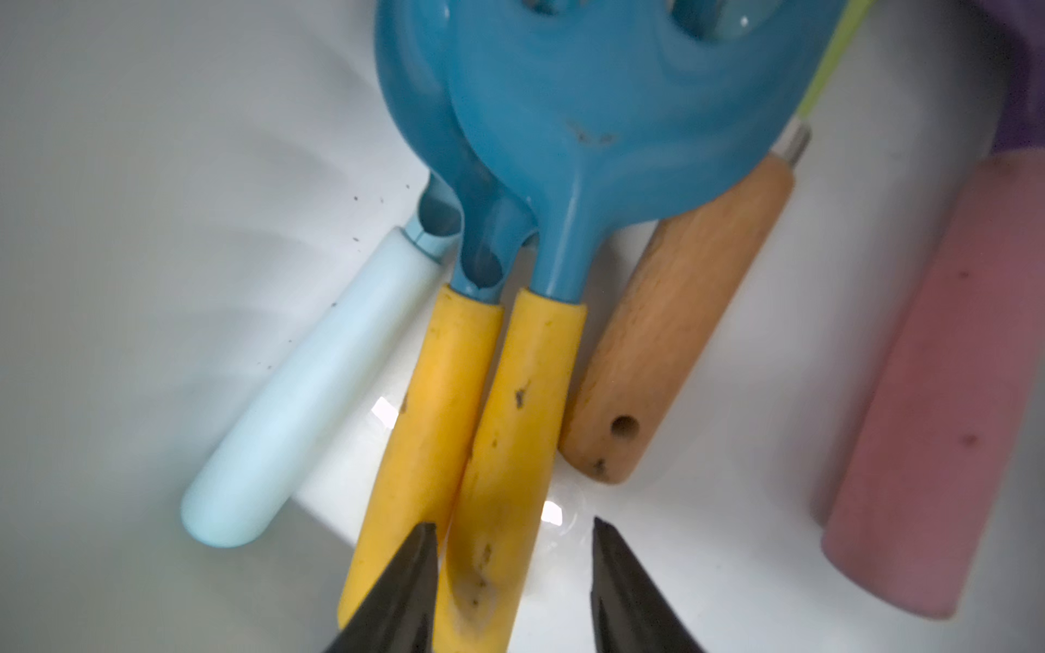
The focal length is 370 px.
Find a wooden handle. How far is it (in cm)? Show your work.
Position in the image: (702, 248)
Edges: (628, 285), (712, 332)
Apparent size = √((712 - 628)² + (332 - 285)²) = 96 px
Physical size ≈ 2.2 cm
Distance from the camera = focal length × physical size / apparent size = 370 × 2.2 / 96 = 8.5 cm
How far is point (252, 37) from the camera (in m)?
0.067
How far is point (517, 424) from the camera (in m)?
0.087
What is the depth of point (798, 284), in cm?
9.9
